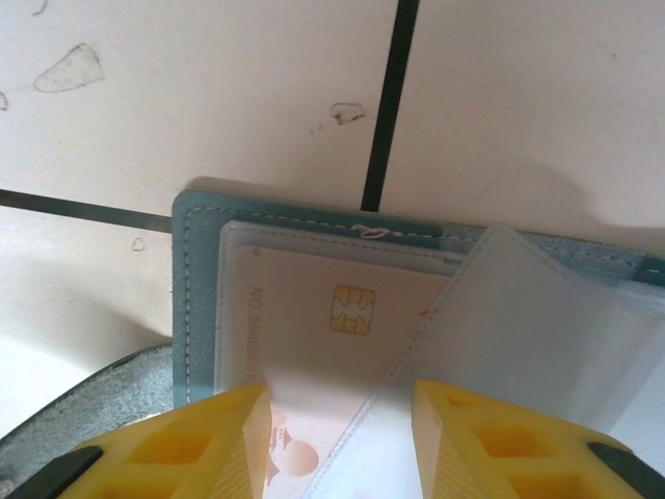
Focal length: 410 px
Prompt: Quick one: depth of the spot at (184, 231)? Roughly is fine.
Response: ~93 millimeters

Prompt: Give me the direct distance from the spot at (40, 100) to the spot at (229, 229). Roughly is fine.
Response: ~47 millimeters

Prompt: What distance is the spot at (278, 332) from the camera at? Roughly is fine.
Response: ~94 millimeters

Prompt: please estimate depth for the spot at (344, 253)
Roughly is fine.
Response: ~87 millimeters

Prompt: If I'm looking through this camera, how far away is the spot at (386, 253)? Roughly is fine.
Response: ~86 millimeters

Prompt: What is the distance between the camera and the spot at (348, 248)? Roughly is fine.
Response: ~86 millimeters

